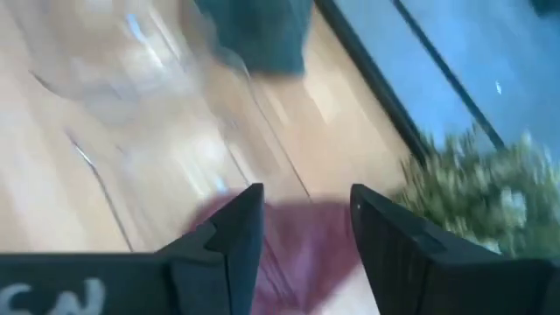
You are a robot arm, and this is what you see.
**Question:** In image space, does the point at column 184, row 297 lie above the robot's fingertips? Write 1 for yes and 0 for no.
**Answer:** 0.

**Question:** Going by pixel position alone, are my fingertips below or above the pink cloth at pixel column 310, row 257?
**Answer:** In the frame, the fingertips are above the pink cloth at pixel column 310, row 257.

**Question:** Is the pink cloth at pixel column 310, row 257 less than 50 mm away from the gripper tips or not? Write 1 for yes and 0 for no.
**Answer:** 0

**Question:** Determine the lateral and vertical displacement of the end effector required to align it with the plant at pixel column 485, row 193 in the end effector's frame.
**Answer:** Move the gripper 147 mm right and 45 mm down.

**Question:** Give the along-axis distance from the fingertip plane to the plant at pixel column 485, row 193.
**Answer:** Looks like 97 mm.

